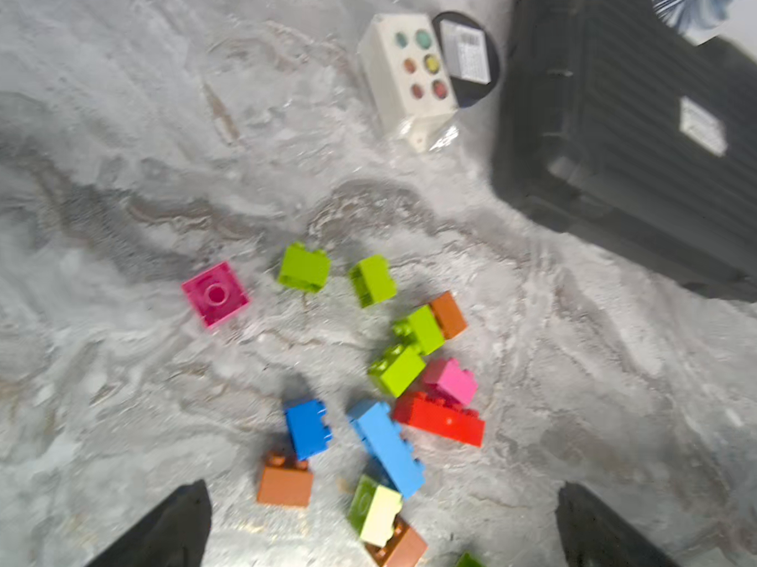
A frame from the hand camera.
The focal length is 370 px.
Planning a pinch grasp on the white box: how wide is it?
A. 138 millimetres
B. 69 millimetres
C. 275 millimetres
B.

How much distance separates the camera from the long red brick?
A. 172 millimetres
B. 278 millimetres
B.

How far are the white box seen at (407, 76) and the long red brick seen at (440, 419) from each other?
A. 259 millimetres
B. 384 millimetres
A.

